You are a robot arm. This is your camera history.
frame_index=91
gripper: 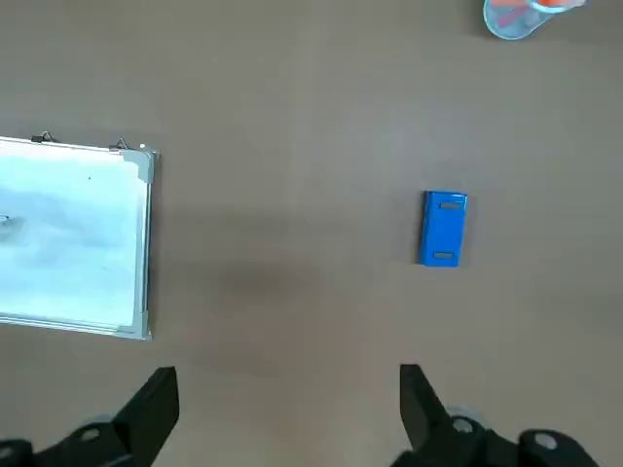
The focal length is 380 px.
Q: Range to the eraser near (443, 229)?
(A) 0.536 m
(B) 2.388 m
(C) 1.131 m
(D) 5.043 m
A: A
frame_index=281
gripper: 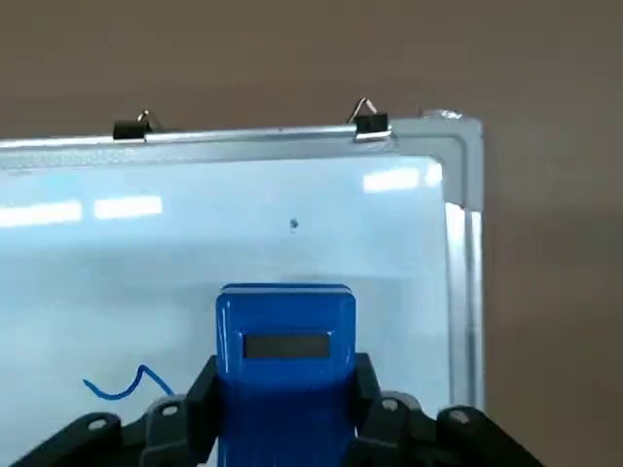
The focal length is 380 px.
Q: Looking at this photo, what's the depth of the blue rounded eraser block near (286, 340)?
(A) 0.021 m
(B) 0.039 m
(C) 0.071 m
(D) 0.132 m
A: D
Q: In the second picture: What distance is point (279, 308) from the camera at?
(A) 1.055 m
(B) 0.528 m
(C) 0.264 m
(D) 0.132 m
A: D
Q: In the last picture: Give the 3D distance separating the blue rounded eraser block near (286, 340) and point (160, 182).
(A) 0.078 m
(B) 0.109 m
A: B
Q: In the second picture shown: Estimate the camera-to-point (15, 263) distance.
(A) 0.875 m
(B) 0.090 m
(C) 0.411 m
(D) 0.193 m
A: D
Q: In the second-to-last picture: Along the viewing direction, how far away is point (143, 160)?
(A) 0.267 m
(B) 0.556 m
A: B
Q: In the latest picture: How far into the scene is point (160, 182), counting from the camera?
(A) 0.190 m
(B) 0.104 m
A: A
